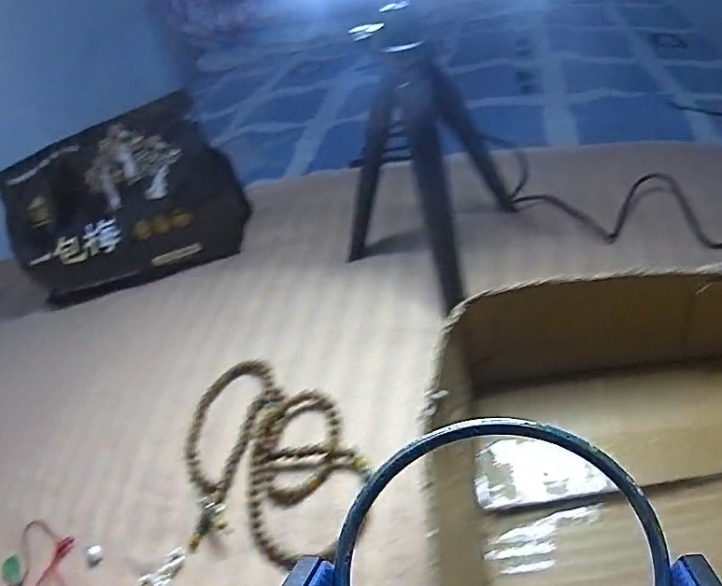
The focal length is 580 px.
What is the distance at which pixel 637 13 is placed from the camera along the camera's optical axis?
2.993 ft

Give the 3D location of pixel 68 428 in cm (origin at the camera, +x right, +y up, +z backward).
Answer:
(-23.3, -9.0, -40.0)

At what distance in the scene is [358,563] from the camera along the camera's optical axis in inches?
9.98

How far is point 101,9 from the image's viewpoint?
90.3 centimetres

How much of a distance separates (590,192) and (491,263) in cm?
11.6

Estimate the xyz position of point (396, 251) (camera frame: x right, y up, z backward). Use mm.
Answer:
(26, 32, -439)

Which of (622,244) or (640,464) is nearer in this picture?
(640,464)

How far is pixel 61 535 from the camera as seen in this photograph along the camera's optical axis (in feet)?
1.068

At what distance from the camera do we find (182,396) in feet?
1.261

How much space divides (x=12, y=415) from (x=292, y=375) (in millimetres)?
286

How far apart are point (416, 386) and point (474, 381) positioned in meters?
0.043

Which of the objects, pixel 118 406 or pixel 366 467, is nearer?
pixel 366 467

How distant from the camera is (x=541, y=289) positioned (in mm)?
269

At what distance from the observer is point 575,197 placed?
43.6cm

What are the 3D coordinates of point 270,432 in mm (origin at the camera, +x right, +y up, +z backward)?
(-55, -80, -331)

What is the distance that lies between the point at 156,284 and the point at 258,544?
30.3cm

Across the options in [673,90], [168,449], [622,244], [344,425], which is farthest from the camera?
[673,90]

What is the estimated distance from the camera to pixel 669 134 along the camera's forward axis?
1.669 ft

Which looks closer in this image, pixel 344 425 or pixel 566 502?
pixel 566 502

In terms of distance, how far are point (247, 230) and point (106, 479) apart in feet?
0.849

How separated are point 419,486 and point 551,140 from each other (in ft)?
1.303

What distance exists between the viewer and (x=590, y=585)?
8.14 inches

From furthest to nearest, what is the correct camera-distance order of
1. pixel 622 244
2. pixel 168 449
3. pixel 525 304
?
pixel 622 244 → pixel 168 449 → pixel 525 304
